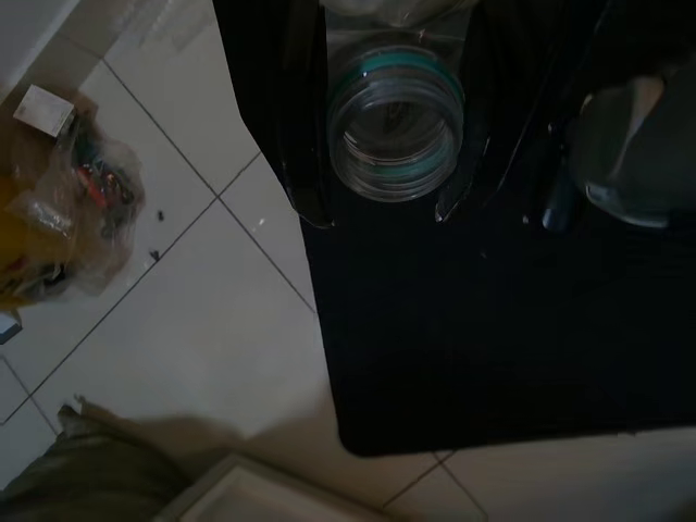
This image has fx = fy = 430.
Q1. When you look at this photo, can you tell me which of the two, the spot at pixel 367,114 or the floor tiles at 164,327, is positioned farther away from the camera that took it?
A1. the floor tiles at 164,327

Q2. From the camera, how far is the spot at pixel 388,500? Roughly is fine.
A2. 75 cm

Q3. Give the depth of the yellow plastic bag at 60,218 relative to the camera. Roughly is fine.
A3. 73 cm

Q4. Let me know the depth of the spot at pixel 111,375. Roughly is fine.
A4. 87 cm

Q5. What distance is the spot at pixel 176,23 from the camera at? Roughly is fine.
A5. 74 cm

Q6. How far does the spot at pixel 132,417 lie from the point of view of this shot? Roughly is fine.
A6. 86 cm

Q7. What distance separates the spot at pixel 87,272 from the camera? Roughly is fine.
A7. 84 cm

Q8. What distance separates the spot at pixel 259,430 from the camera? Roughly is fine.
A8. 79 cm

